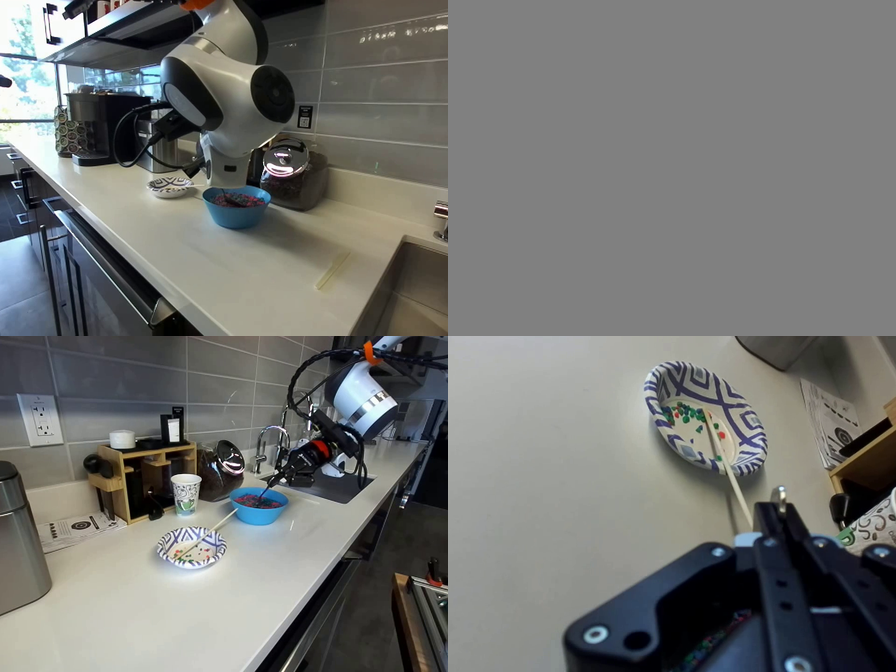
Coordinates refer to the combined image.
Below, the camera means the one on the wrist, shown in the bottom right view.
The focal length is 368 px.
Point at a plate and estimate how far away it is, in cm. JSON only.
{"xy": [746, 413], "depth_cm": 42.9}
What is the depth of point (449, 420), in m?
0.261
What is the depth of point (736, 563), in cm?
12.5
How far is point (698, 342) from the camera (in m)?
0.522
